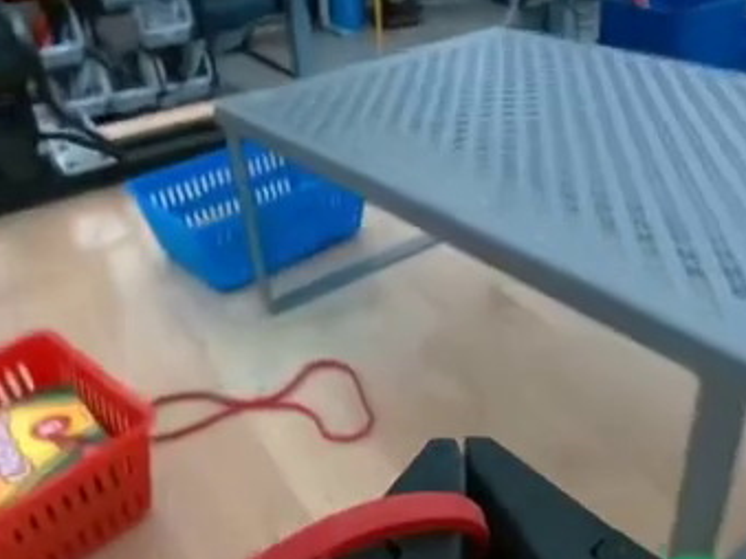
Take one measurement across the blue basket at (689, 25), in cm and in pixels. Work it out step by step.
True span ≈ 59.3 cm
Opposite edges: (602, 6), (743, 31)
Span in the image = √((743 - 602)² + (31 - 6)²) = 143 px
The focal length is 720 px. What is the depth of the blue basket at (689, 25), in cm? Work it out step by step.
Distance = focal length × true span / span in the image = 720 × 59.3 / 143 = 298.6 cm
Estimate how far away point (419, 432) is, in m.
0.369
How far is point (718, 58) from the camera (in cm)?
301.6
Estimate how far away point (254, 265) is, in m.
0.454
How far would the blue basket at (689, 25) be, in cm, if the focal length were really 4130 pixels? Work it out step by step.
Distance = focal length × true span / span in the image = 4130 × 59.3 / 143 = 1712.7 cm
